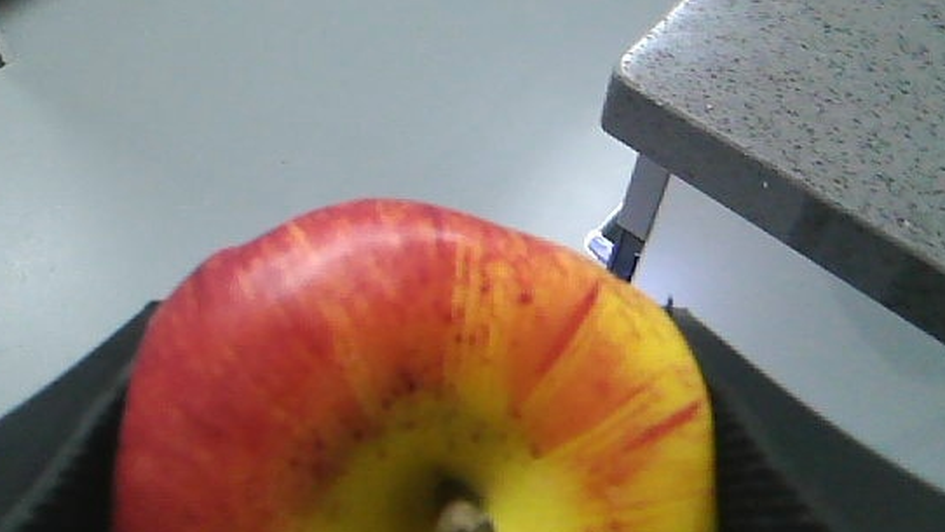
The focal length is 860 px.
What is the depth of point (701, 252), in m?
0.436
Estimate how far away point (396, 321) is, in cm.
8.5
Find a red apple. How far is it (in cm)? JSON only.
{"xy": [394, 396], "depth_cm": 8.4}
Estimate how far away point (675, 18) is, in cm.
42.0
